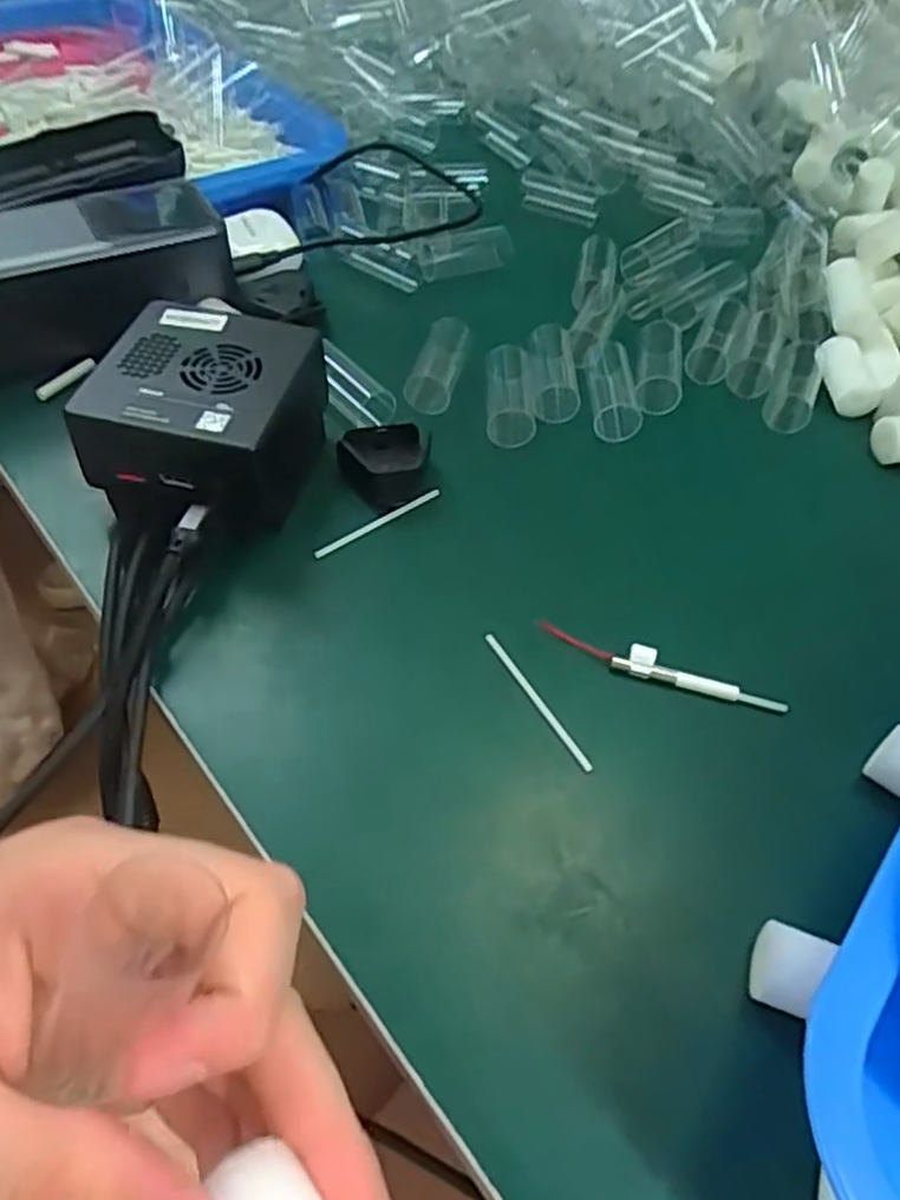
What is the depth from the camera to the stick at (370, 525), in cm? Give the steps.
Edge pixels: (314, 557), (440, 490)
Physical span across the line of sight ≈ 5.8 cm
Span in the image = √((440 − 314)² + (557 − 490)²) = 143 px
Focal length ≈ 780 px
Depth = focal length × physical span / span in the image = 780 × 5.8 / 143 = 31.6 cm
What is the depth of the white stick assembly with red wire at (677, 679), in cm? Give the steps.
Edge pixels: (540, 629), (789, 711)
Physical span across the line of sight ≈ 9.2 cm
Span in the image = √((789 − 540)² + (711 − 629)²) = 262 px
Depth = focal length × physical span / span in the image = 780 × 9.2 / 262 = 27.4 cm
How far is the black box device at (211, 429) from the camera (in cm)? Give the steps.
Edge pixels: (64, 414), (325, 414)
Physical span across the line of sight ≈ 10.2 cm
Span in the image = 325 − 64 = 261 px
Depth = focal length × physical span / span in the image = 780 × 10.2 / 261 = 30.5 cm
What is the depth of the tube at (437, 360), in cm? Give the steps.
Edge pixels: (455, 317), (420, 414)
Physical span across the line of sight ≈ 4.8 cm
Span in the image = √((455 − 420)² + (414 − 317)²) = 103 px
Depth = focal length × physical span / span in the image = 780 × 4.8 / 103 = 36.3 cm
